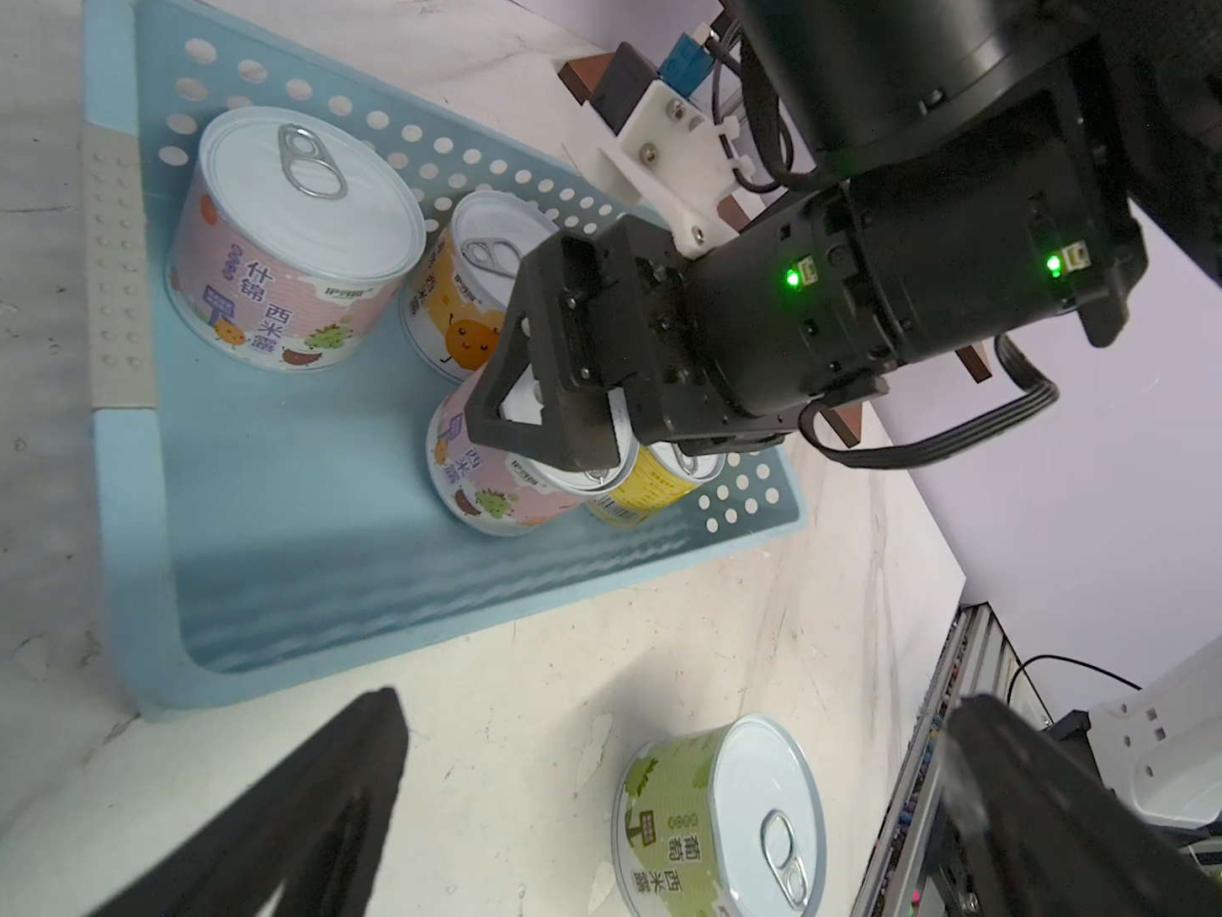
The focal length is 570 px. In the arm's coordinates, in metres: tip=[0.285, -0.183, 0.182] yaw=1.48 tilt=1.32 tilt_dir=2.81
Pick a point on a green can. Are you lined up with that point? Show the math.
Green can: pixel (722, 820)
Spot straight below the gripper: (331, 845)
Error right in the image ≈ 0.123 m
Error up in the image ≈ 0.013 m
Image right, in the arm's axes = (cos(yaw), sin(yaw)) = (cos(1.48), sin(1.48)) = (0.091, 0.996)
Image up, in the arm's axes = (-sin(yaw), cos(yaw)) = (-0.996, 0.091)
Move = error right × image right + error up × image up = 0.123 × (0.091, 0.996) + 0.013 × (-0.996, 0.091) = (-0.002, 0.124) m
Target = tip + move = (0.285, -0.183) + (-0.002, 0.124) = (0.283, -0.059) m
Distance to move = √((-0.002)² + 0.124²) = 0.124 m
Lined up (within 0.02 m)? 0.124 ≥ 0.02, so no
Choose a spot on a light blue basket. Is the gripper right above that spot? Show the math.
Light blue basket: pixel (312, 571)
Spot straight below the gripper: (331, 845)
Error right in the image ≈ -0.039 m
Error up in the image ≈ 0.075 m
Image right, in the arm's axes = (cos(yaw), sin(yaw)) = (cos(1.48), sin(1.48)) = (0.091, 0.996)
Image up, in the arm's axes = (-sin(yaw), cos(yaw)) = (-0.996, 0.091)
Move = error right × image right + error up × image up = -0.039 × (0.091, 0.996) + 0.075 × (-0.996, 0.091) = (-0.078, -0.032) m
Target = tip + move = (0.285, -0.183) + (-0.078, -0.032) = (0.207, -0.215) m
Distance to move = √((-0.078)² + (-0.032)²) = 0.084 m
Lined up (within 0.02 m)? 0.084 ≥ 0.02, so no
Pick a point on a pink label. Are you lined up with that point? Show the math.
Pink label: pixel (289, 318)
Spot straight below the gripper: (331, 845)
Error right in the image ≈ -0.086 m
Error up in the image ≈ 0.138 m
Image right, in the arm's axes = (cos(yaw), sin(yaw)) = (cos(1.48), sin(1.48)) = (0.091, 0.996)
Image up, in the arm's axes = (-sin(yaw), cos(yaw)) = (-0.996, 0.091)
Move = error right × image right + error up × image up = -0.086 × (0.091, 0.996) + 0.138 × (-0.996, 0.091) = (-0.145, -0.073) m
Target = tip + move = (0.285, -0.183) + (-0.145, -0.073) = (0.140, -0.256) m
Distance to move = √((-0.145)² + (-0.073)²) = 0.162 m
Lined up (within 0.02 m)? 0.162 ≥ 0.02, so no
